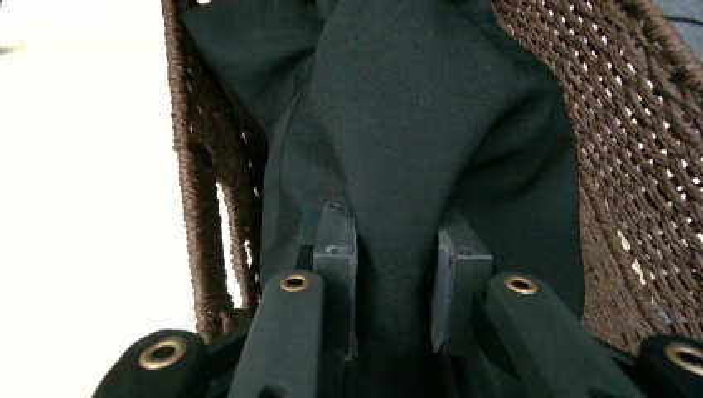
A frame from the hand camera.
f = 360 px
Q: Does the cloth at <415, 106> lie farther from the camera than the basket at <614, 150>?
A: No.
